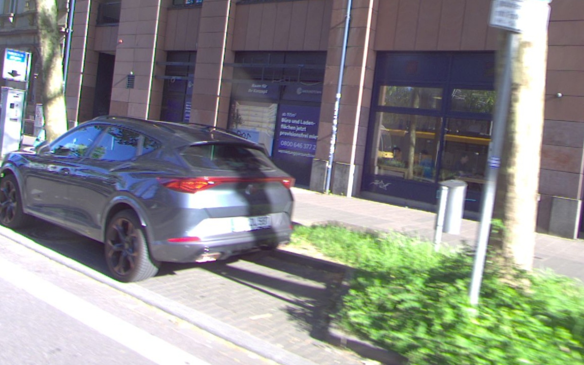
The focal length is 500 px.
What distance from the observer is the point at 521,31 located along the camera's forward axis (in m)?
3.42

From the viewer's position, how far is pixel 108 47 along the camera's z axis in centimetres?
2177

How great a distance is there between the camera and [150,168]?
194 inches

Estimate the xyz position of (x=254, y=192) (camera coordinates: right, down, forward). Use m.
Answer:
(-0.36, 0.10, 5.16)

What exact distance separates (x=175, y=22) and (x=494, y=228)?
17.0m

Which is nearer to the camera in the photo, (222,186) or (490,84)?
(222,186)

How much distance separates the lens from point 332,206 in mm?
10999

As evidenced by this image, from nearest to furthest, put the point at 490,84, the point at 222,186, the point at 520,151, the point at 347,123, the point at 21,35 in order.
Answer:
the point at 520,151
the point at 222,186
the point at 490,84
the point at 347,123
the point at 21,35

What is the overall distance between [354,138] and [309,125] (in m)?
2.19

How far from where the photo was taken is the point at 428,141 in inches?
683

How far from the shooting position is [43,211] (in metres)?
6.17

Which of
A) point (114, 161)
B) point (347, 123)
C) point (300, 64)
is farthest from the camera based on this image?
point (300, 64)

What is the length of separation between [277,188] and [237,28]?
40.7 feet

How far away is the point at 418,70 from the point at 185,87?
954 centimetres

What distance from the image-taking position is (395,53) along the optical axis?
12.9 m

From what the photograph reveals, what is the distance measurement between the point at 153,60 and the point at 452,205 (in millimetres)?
15139

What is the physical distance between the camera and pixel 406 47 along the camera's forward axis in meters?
12.5

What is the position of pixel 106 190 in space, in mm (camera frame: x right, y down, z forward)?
(-1826, 69, 5298)

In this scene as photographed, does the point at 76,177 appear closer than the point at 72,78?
Yes

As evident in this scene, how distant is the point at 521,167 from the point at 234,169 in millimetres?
2696

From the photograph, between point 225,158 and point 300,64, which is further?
point 300,64

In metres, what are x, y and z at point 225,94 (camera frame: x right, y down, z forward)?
(-2.14, -2.82, 16.90)

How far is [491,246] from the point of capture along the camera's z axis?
421 centimetres
